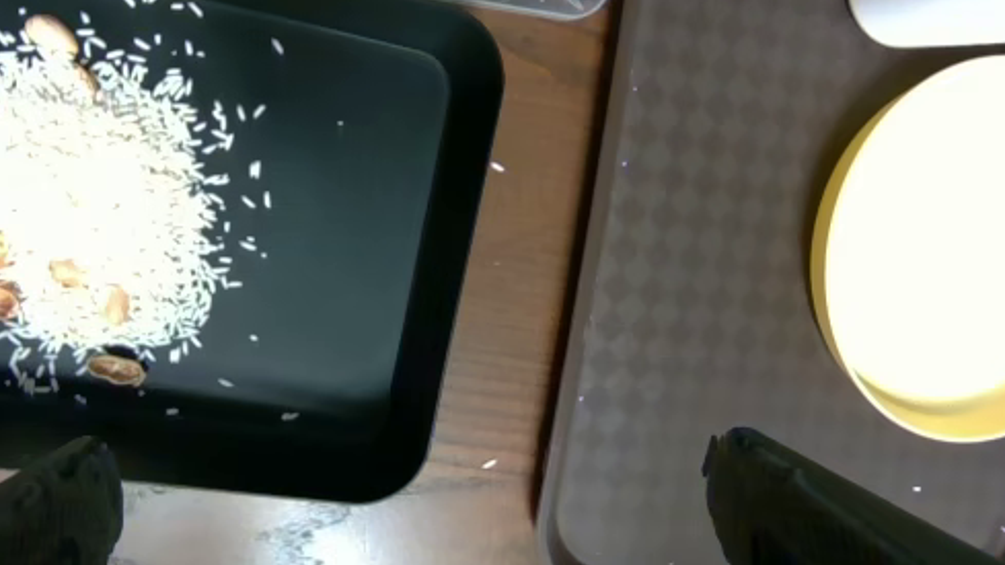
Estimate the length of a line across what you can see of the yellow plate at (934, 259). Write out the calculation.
Real span ~ 17.5 cm
Edges: (935, 77), (935, 436)
Span in pixels = 436 - 77 = 359 px
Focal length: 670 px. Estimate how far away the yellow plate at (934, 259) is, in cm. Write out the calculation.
Depth = focal length * real span / span in pixels = 670 * 17.5 / 359 = 32.7 cm
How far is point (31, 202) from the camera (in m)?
0.252
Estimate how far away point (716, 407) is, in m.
0.318
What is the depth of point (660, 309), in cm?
30.7
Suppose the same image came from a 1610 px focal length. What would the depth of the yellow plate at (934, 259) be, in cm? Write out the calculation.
Depth = focal length * real span / span in pixels = 1610 * 17.5 / 359 = 78.5 cm
